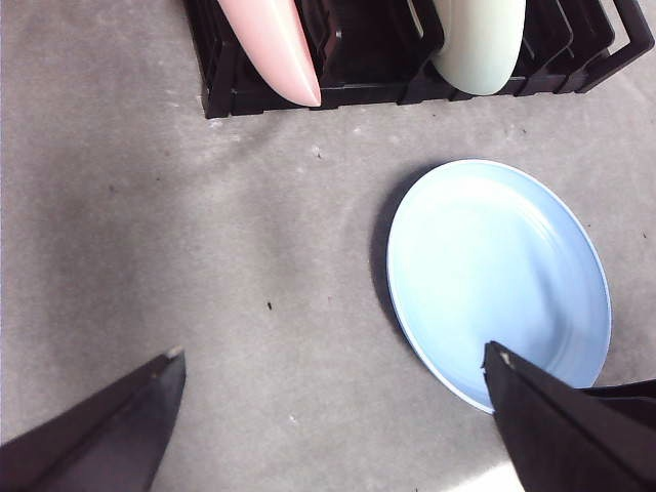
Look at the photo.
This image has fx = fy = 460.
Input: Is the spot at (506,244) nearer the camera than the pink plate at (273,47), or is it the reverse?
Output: For the spot at (506,244) versus the pink plate at (273,47), closer to the camera is the pink plate at (273,47).
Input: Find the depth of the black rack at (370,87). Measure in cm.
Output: Seen from the camera, the black rack at (370,87) lies at a depth of 36.7 cm.
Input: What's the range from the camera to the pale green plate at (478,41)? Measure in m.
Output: Looking through the camera, the pale green plate at (478,41) is about 0.292 m away.
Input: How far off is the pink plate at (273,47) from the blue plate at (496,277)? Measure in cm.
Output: The segment joining the blue plate at (496,277) and the pink plate at (273,47) has a length of 25.7 cm.
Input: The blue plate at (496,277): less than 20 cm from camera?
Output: no
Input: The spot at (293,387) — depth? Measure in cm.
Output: Measured from the camera, the spot at (293,387) is 30.2 cm away.
